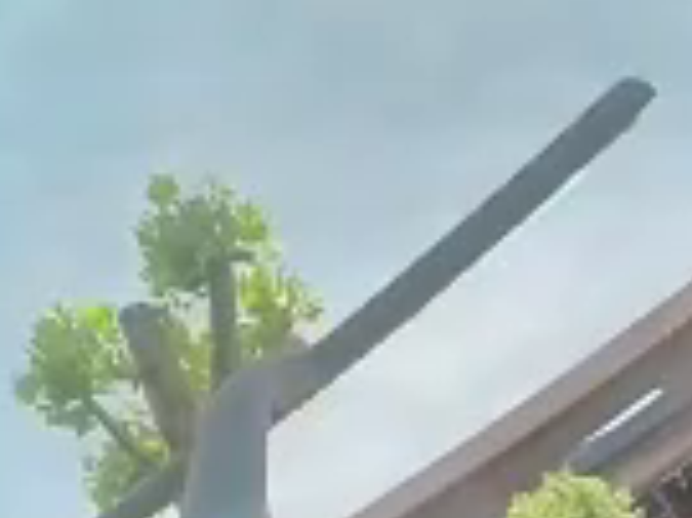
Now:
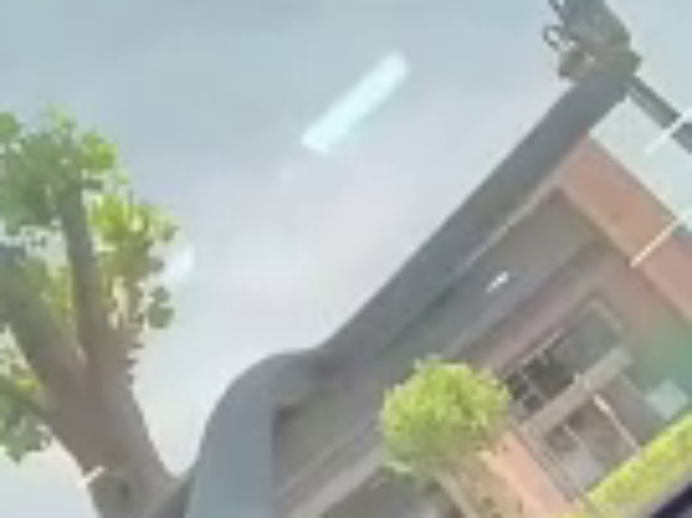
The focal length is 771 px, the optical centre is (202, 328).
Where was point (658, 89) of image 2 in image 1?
moved
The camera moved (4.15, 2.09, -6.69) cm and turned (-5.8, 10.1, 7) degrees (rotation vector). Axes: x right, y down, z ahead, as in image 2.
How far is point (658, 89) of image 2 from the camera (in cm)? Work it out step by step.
Match in image 1: it moved, so can't triangulate
Depth by eye ≈ 22.2 cm
